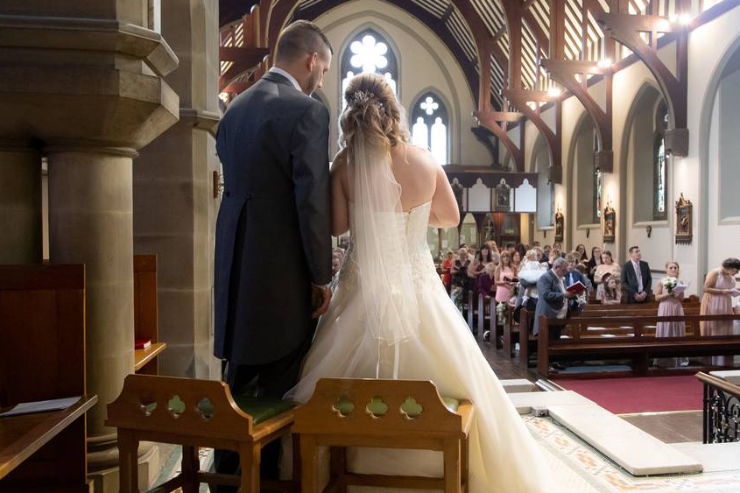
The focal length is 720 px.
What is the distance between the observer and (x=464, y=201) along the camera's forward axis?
18.1 metres

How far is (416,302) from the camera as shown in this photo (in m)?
2.42

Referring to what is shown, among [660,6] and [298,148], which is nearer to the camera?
[298,148]

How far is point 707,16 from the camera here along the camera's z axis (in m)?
10.6

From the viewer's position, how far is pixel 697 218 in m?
11.0

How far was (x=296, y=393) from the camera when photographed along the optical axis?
2.35m

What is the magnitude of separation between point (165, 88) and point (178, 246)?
177cm

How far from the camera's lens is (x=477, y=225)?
19.6 m

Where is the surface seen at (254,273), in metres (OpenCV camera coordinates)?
(-0.38, 0.09, 2.39)

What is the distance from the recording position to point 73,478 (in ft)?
7.95

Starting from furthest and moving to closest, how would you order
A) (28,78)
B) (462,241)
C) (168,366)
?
1. (462,241)
2. (168,366)
3. (28,78)

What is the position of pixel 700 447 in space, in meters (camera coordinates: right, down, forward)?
(1.61, 0.98, 3.50)

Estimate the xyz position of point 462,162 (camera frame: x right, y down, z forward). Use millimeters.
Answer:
(2831, -2564, 21900)

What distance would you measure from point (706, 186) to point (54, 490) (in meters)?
10.7

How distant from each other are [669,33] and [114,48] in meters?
11.1

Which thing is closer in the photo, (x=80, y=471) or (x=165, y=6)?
(x=80, y=471)

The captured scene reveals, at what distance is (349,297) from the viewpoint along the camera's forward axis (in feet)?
8.10

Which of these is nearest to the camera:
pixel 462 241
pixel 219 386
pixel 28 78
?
pixel 219 386

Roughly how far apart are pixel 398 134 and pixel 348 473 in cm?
114

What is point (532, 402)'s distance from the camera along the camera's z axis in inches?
159

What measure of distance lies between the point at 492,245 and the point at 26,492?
10240mm

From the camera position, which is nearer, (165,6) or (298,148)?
(298,148)

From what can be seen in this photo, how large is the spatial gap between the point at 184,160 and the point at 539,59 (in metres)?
9.70
